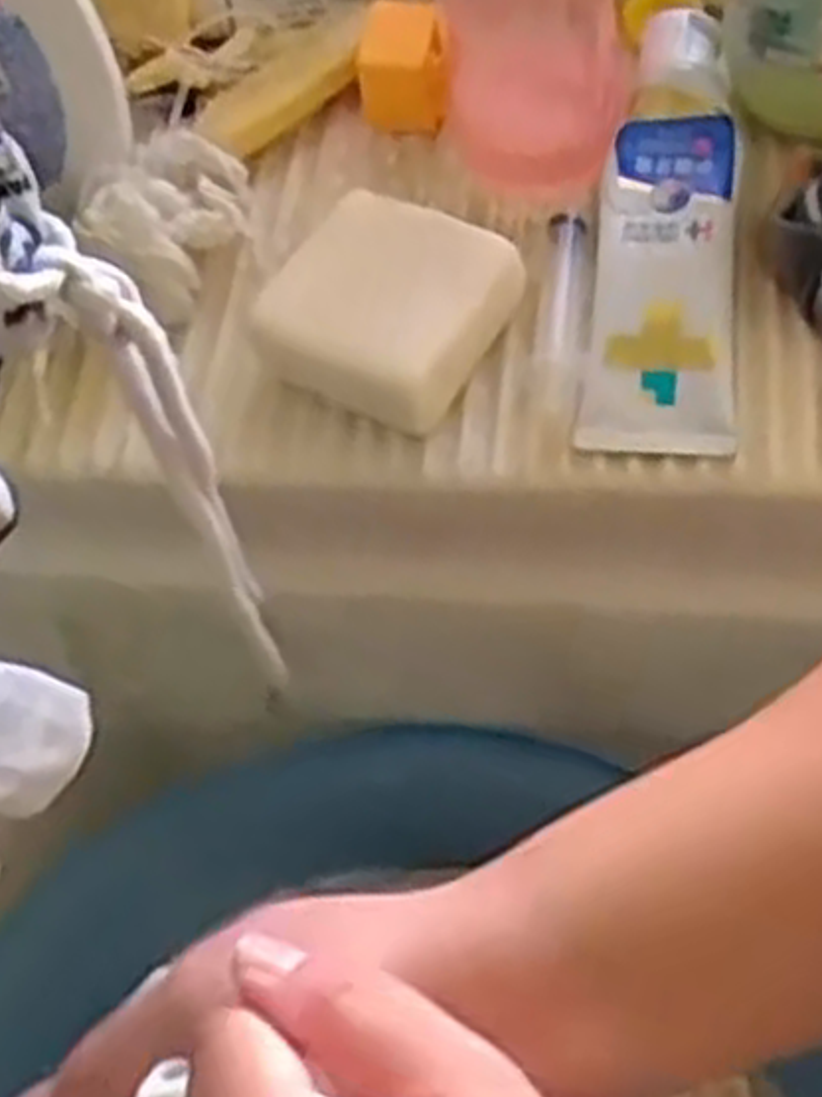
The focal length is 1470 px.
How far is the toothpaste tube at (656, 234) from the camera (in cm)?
47.6
